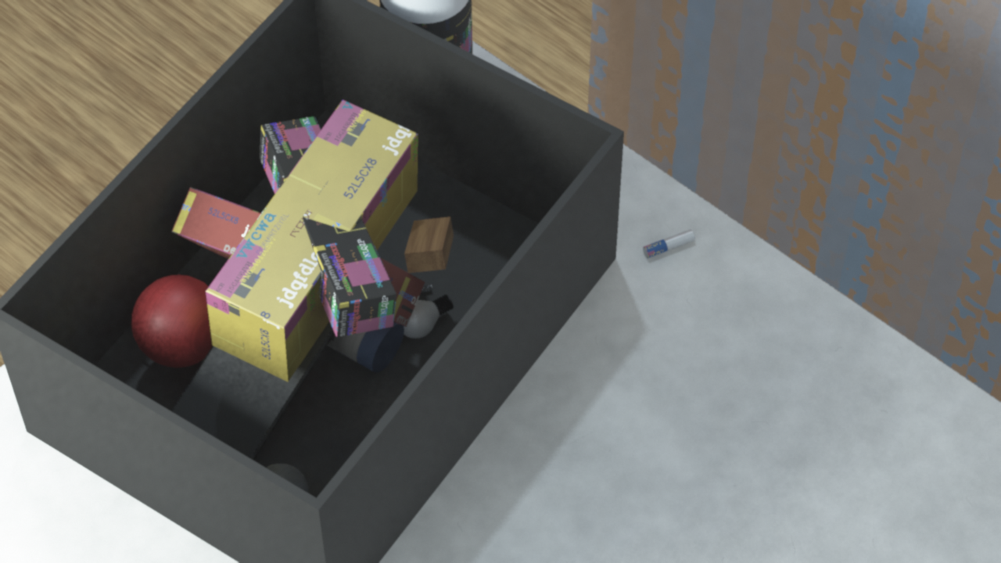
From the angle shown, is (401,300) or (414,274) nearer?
(401,300)

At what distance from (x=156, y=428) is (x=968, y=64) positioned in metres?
0.795

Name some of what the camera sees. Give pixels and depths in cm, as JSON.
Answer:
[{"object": "box", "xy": [278, 249], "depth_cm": 174.9}, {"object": "battery", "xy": [669, 243], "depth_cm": 194.6}]

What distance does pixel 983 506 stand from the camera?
181.4cm

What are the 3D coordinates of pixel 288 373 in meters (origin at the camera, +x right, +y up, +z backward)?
(-0.160, -0.069, -1.770)

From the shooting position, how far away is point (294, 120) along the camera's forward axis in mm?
1840

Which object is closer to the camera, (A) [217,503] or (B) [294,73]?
(A) [217,503]

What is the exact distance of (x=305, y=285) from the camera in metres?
1.732

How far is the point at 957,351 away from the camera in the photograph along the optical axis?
2.328m

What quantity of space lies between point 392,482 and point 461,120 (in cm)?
34.4

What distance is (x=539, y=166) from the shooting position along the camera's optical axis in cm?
190.3

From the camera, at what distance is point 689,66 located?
2.335 meters

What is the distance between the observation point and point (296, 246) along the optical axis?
1751mm

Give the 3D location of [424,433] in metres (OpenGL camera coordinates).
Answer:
(-0.057, -0.113, -1.737)

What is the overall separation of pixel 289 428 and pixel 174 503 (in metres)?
0.122

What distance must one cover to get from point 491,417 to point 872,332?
1.050 ft

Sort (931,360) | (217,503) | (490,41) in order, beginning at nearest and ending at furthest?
1. (217,503)
2. (931,360)
3. (490,41)

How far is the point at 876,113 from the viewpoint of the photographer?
2169mm
